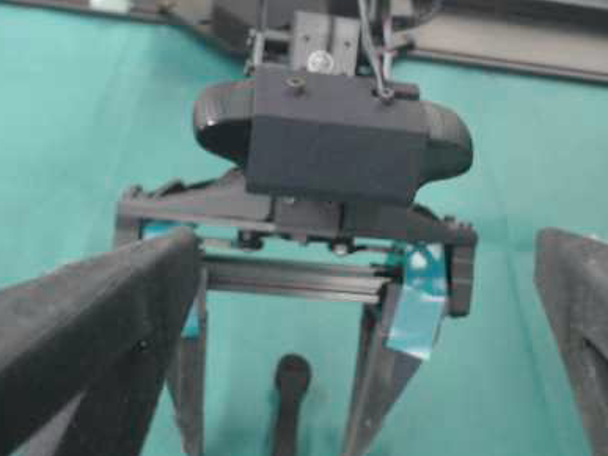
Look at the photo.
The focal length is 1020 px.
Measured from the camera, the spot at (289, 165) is 0.29 m away.
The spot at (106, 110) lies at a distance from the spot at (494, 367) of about 0.32 m.
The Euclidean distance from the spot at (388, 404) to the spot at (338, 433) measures 0.09 m.
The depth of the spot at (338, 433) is 0.47 m.
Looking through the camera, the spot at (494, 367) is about 0.53 m away.
